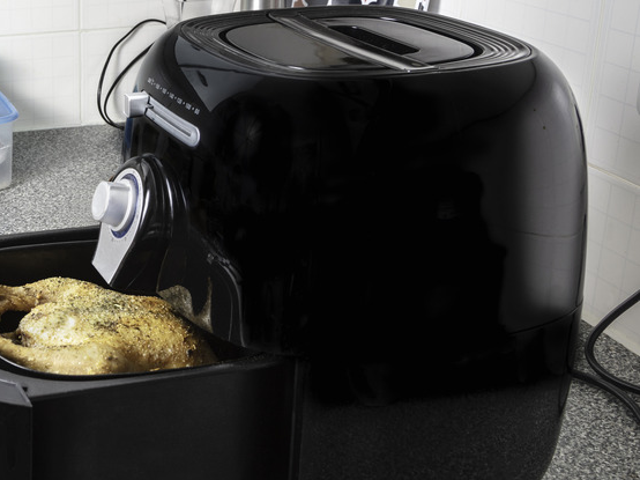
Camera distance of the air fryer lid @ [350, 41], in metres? approximately 1.048 metres
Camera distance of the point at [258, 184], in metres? approximately 0.970 metres
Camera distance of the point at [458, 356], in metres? approximately 1.002 metres
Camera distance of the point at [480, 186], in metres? approximately 0.979 metres
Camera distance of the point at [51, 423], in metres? approximately 0.957 metres
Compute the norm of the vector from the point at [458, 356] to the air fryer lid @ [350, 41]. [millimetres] approximately 250 millimetres
